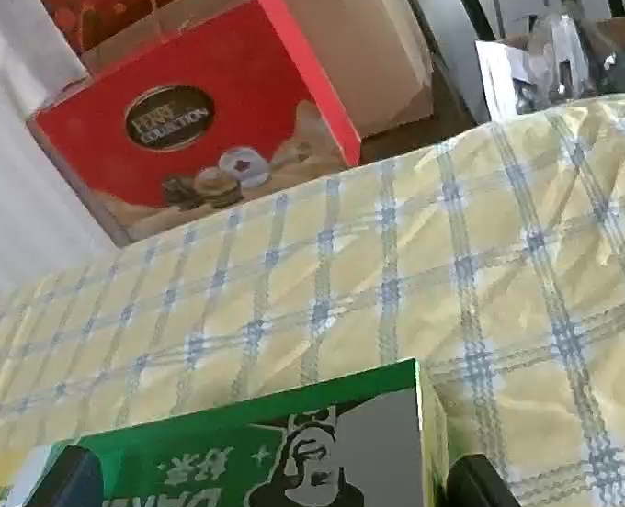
<question>What's the camera depth reading for the point at (428, 84), in mm? Number only.</question>
<answer>710</answer>
<question>Measured from the camera, is the point at (564, 286) farther than the point at (335, 337)?</question>
<answer>Nope</answer>
<question>Distance of the point at (262, 253) from camera < 100 mm?</question>
<answer>Nope</answer>
<question>How far would I have to move to get from the point at (562, 441) to the point at (435, 487) in a straight line, in mm? Number only.</question>
<answer>53</answer>
<question>Guess how far the point at (437, 434) is from the lens. Use mm. Number only.</question>
<answer>121</answer>
<question>Depth order question: does the point at (562, 441) come after the point at (435, 487) going away from the camera?</question>
<answer>Yep</answer>
<question>What's the length of the vector from the point at (428, 84) to the point at (262, 253), in mm? Number only.</question>
<answer>525</answer>
